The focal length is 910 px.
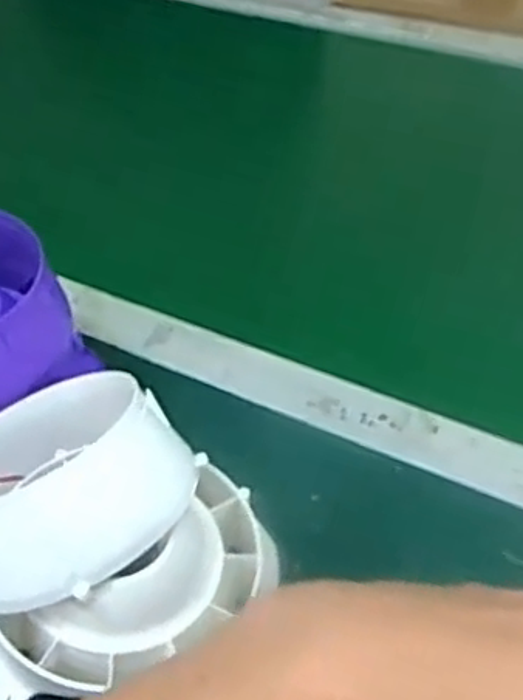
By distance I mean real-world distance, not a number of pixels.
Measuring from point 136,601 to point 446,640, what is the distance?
0.16 metres

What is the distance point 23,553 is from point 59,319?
15.2 centimetres

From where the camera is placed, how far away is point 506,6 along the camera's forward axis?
0.81 m

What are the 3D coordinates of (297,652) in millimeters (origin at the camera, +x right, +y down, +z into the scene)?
(10, 87, 262)

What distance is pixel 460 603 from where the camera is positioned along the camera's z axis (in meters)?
0.28

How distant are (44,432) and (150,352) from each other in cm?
13.5

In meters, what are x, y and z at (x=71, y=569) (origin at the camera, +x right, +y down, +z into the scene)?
(-0.079, 0.091, 0.367)

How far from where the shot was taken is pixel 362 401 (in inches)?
21.06

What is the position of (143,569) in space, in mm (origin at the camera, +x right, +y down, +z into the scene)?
(-51, 94, 382)

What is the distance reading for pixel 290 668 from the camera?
0.26 m

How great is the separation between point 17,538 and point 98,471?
0.146 feet

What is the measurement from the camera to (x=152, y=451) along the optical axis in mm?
396

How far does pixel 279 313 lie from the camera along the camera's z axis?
3.436 ft

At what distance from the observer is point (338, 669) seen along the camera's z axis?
0.856 ft

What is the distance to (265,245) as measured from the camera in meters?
1.03

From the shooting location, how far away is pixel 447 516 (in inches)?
19.06
